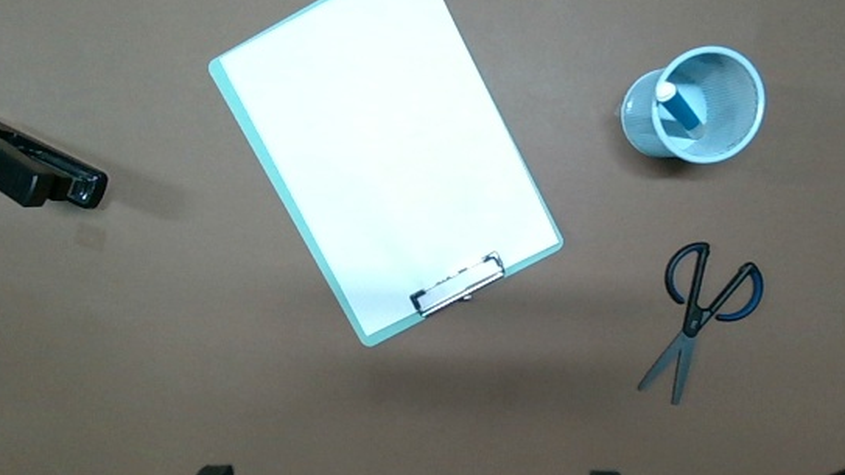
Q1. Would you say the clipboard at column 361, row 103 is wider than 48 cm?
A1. No.

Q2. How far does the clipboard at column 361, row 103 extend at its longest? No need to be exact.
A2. 31 cm.

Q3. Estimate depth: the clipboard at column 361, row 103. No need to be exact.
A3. 56 cm.

